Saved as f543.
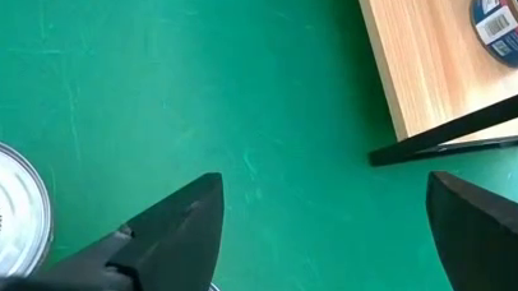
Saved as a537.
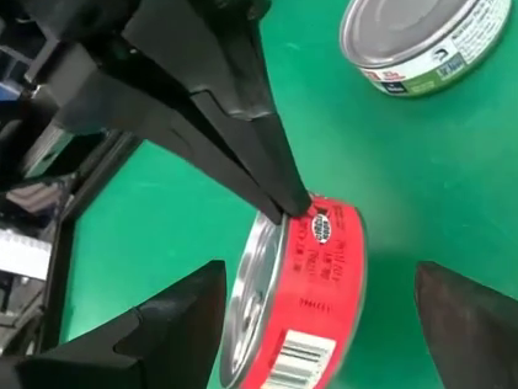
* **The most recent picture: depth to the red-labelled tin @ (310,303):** 12.1 centimeters
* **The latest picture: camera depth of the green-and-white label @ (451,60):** 18.6 centimeters
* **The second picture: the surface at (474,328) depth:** 7.4 centimeters
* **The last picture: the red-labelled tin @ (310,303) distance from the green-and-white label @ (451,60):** 14.0 centimeters
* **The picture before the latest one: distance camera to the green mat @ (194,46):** 29.3 centimeters
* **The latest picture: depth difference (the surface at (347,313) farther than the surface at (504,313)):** 5.4 centimeters
